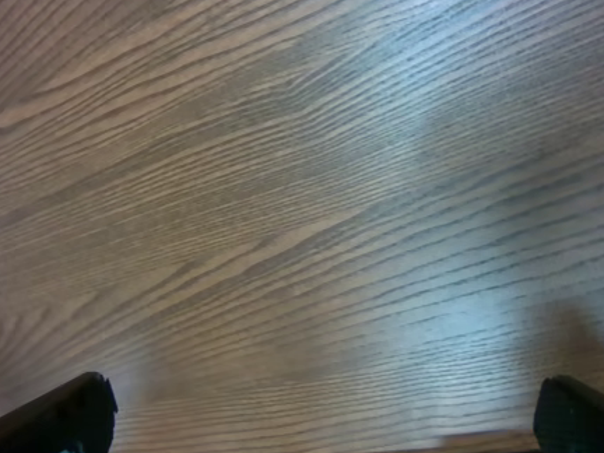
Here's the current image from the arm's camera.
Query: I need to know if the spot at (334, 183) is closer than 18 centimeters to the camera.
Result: nope
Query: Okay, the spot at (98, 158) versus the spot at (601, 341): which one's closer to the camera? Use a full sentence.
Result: Of the spot at (98, 158) and the spot at (601, 341), nearest the camera position is the spot at (601, 341).
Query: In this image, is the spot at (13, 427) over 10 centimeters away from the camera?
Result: nope
